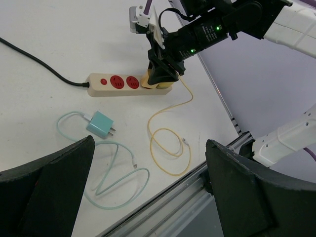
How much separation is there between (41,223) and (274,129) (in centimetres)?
83.2

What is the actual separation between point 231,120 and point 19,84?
72.0cm

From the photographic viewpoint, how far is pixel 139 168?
448 mm

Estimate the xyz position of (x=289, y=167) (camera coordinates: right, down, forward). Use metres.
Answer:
(0.514, 0.187, 0.745)

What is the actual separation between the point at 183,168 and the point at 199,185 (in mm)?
69

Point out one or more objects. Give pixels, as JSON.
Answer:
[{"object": "yellow cable", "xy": [170, 143]}]

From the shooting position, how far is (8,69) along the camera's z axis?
0.365m

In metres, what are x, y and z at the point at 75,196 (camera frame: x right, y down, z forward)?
(-0.050, 0.046, 0.116)

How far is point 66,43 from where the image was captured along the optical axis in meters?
0.459

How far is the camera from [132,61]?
56.7cm

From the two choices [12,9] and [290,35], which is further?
[12,9]

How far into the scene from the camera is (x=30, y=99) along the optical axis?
14.45 inches

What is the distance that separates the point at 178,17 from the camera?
2.819ft

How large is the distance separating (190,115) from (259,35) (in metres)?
0.344

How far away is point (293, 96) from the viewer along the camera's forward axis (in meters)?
0.673

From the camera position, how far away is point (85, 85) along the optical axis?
1.435 ft

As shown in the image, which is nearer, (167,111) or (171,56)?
(171,56)
